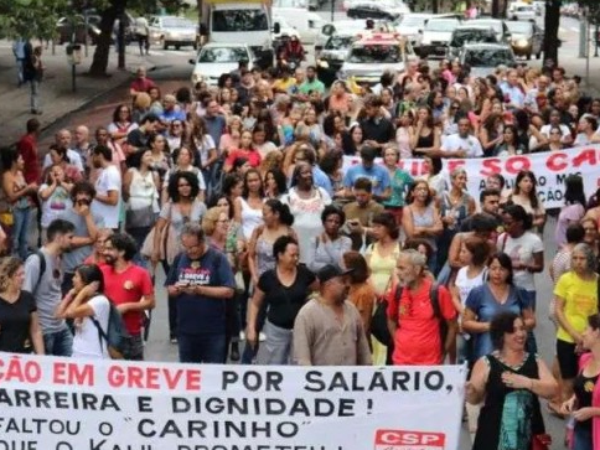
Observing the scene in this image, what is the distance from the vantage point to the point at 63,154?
14.8 meters

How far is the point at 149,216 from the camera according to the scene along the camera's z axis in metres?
14.2

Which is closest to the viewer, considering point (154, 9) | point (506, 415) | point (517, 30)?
point (506, 415)

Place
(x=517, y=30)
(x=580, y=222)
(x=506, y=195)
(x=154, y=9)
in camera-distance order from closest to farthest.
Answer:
(x=580, y=222)
(x=506, y=195)
(x=154, y=9)
(x=517, y=30)

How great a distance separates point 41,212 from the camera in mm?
14491

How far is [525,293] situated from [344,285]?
2134 millimetres

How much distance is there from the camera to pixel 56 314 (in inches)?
400

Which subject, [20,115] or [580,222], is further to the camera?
[20,115]

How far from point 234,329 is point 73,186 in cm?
226

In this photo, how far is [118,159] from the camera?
15115 millimetres

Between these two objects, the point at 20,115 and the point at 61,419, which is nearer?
the point at 61,419

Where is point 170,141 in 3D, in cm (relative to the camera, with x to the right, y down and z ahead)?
(-160, -103, 1763)

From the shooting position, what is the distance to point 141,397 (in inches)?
349

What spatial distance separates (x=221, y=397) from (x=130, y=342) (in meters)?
1.40

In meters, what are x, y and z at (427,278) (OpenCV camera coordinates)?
(0.84, 0.35, 9.44)

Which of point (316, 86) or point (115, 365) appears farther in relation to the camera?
point (316, 86)

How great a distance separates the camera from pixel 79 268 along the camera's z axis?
31.8 feet

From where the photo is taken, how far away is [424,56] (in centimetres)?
4278

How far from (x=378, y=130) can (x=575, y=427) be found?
9.87 m

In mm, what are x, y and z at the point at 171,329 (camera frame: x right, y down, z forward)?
(-1086, 882, 12093)

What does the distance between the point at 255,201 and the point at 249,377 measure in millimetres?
3773

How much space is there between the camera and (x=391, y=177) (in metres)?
14.2

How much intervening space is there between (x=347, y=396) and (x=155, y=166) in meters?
6.35
